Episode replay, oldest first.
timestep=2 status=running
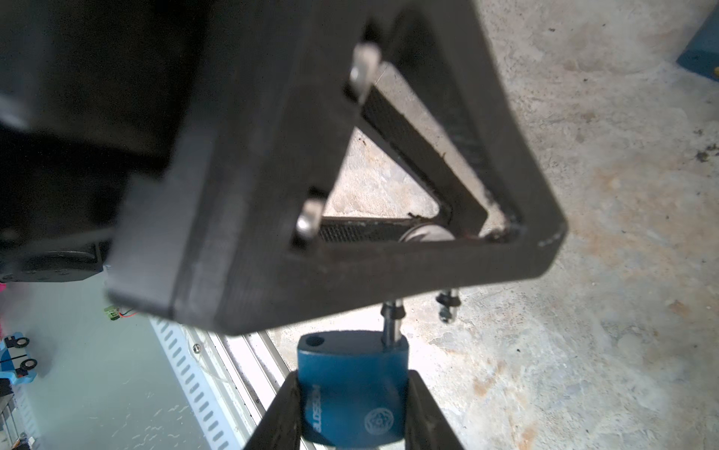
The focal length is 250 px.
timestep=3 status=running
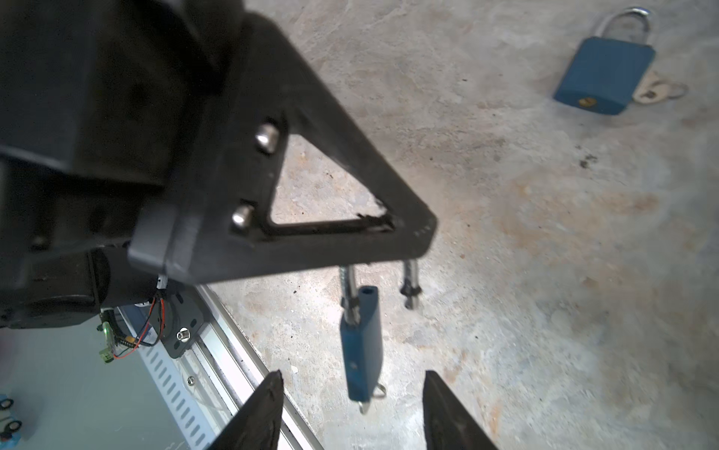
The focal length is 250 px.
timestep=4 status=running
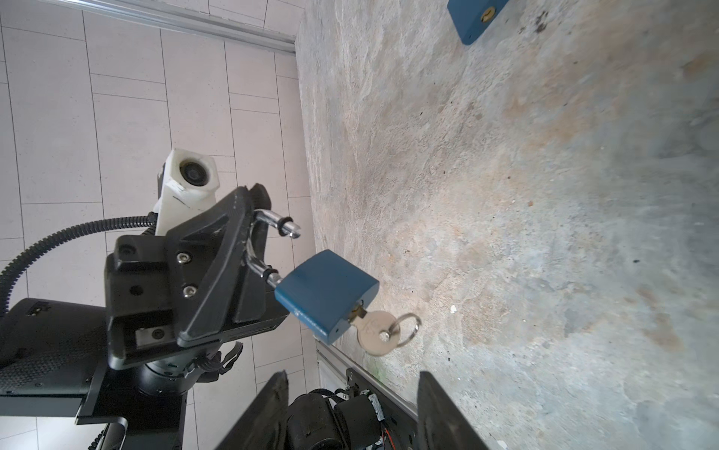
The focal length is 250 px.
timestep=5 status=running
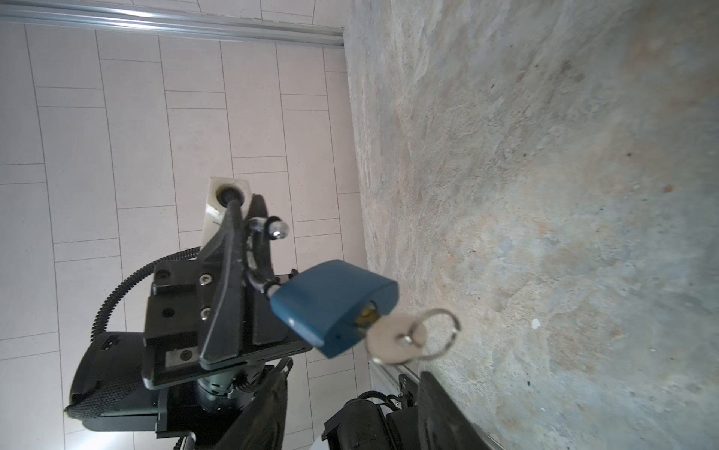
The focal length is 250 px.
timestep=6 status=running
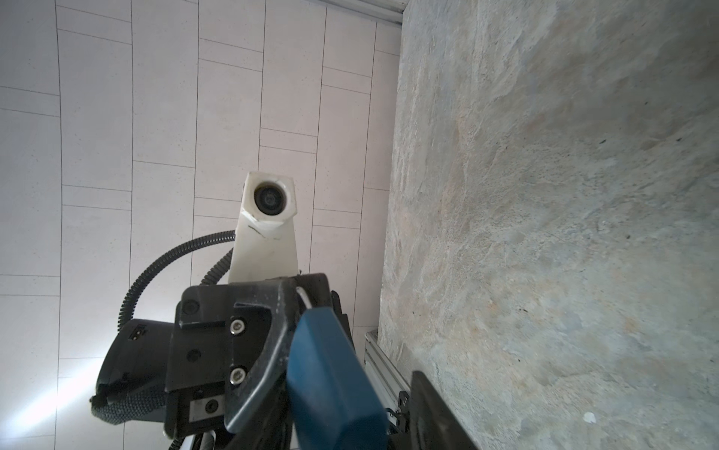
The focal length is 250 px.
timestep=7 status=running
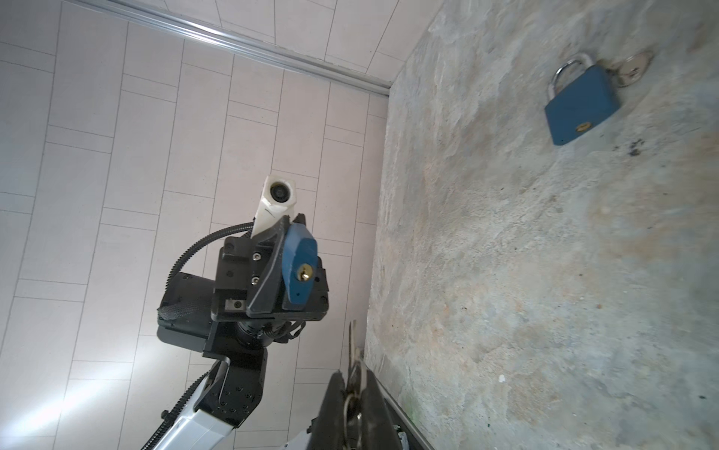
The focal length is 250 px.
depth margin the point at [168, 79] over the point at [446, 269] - 0.27 m.
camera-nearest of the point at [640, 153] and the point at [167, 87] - The point at [640, 153].
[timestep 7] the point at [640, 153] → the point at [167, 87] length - 0.86 m.
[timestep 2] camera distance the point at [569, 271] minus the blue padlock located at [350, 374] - 0.09 m.
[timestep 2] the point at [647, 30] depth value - 0.16 m.
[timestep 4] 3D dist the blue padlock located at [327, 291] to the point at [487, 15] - 0.23 m.
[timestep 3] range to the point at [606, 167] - 0.19 m.
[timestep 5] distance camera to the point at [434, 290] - 0.34 m.
